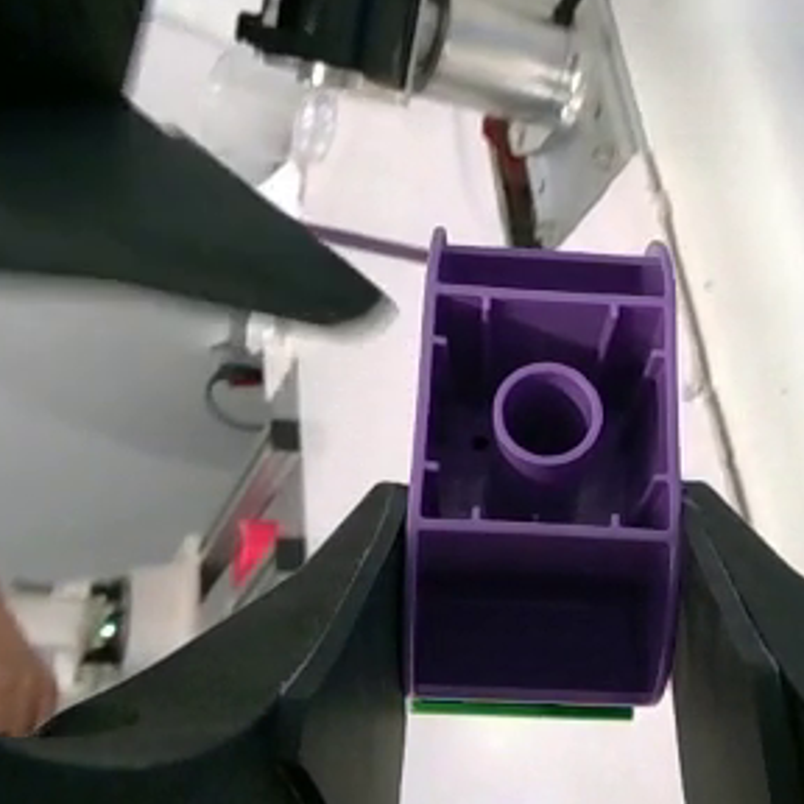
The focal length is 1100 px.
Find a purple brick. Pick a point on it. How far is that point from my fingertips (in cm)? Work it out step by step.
Where the fingertips would meet: at (541, 508), depth ≈ 14.9 cm
Purple brick: at (520, 425), depth ≈ 14.2 cm
Forward = object depth − fingertip depth = 14.2 − 14.9 = -0.7 cm
Right of the fingertips ≈ -0.3 cm
Down from the fingertips ≈ -1.2 cm
Distance = √(forward² + right² + down²) = √((-0.7)² + (-0.3)² + (-1.2)²) = 1.4 cm
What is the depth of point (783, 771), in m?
0.074
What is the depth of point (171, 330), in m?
1.437
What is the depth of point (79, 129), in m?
0.205
